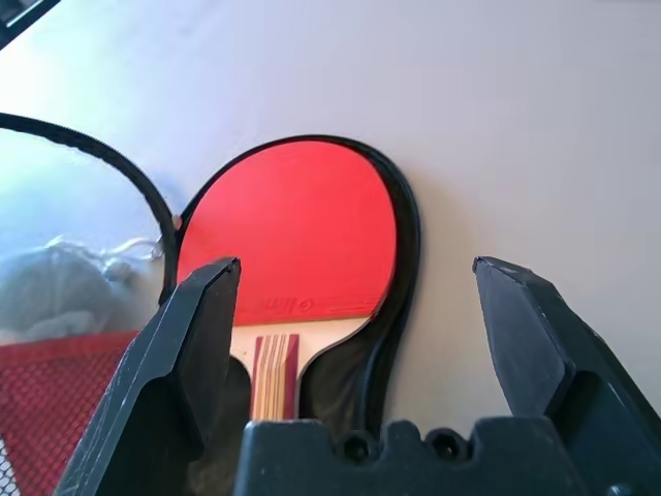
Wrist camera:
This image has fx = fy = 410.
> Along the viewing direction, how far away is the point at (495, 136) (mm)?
297
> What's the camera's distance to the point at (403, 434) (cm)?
6.4
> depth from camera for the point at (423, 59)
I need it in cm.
36.5
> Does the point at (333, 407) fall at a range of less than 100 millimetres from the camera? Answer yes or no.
no
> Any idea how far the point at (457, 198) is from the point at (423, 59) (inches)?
6.4
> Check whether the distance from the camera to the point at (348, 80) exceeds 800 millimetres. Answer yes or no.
no
